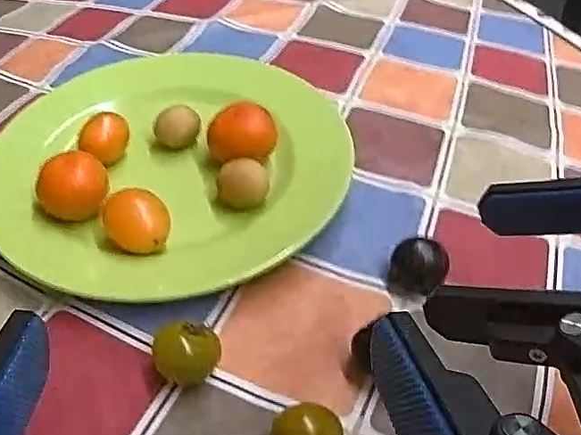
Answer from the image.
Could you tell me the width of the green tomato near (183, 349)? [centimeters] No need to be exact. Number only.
3
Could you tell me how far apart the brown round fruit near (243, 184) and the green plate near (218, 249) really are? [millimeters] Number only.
39
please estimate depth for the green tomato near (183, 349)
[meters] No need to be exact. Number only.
0.21
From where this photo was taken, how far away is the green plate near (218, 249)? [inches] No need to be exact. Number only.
10
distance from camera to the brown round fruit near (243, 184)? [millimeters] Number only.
280
